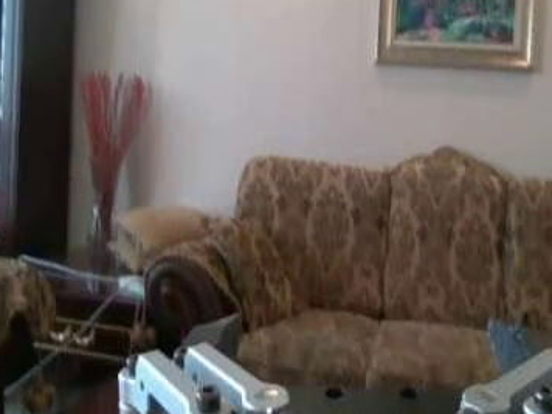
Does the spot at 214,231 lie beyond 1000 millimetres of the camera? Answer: yep
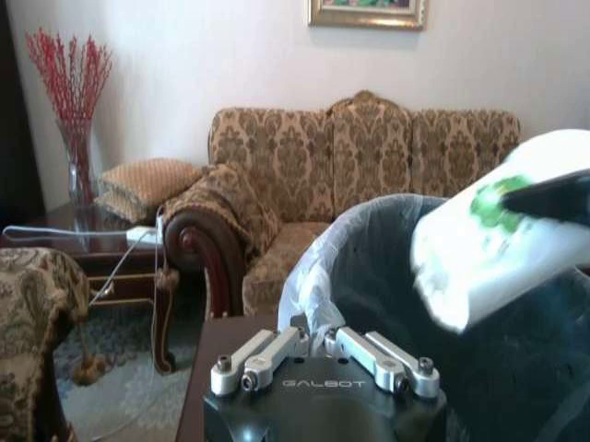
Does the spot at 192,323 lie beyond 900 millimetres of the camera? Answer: yep
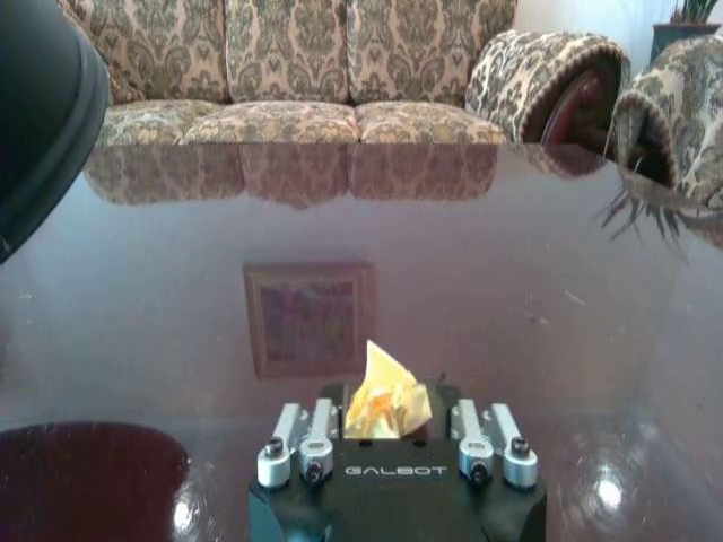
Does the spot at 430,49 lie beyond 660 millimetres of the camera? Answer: yep
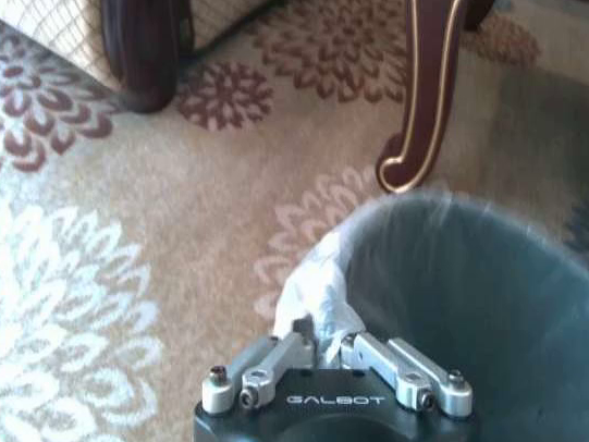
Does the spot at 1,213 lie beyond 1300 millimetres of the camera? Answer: nope
